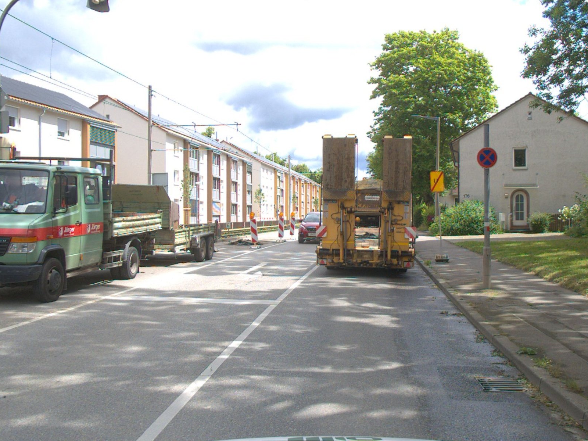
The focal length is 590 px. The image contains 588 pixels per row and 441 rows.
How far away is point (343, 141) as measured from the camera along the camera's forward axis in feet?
48.2

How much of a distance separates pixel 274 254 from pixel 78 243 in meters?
12.3

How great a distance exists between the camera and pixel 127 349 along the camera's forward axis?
688 centimetres

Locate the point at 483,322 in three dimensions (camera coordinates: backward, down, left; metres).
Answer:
(-8.37, 1.38, -2.69)

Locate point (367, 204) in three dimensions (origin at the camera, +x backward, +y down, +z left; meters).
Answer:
(-25.86, -0.67, -3.21)

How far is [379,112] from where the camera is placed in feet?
189

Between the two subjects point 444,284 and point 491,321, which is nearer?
point 491,321

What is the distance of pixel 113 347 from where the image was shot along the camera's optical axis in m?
6.92

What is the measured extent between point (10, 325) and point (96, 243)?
3965 mm

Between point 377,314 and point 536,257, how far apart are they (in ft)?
28.9

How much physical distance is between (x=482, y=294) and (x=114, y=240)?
7.75 m

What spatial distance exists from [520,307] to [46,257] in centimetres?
794

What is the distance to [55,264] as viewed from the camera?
10307mm

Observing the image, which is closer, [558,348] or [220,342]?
[558,348]

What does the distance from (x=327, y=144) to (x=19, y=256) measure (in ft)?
25.2

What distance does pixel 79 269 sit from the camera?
468 inches

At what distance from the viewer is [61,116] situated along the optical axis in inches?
1642

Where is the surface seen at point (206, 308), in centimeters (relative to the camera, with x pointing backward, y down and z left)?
(-996, 141, 146)

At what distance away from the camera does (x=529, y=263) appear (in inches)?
616

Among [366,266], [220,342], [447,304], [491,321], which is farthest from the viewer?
[366,266]

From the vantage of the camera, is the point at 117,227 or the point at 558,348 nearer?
the point at 558,348

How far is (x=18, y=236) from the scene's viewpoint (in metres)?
9.70

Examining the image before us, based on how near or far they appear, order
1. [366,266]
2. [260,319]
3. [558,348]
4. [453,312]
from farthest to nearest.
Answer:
[366,266]
[453,312]
[260,319]
[558,348]
